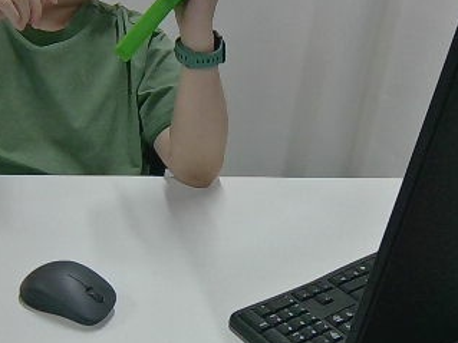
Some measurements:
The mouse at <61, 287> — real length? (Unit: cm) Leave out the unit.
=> 10.0
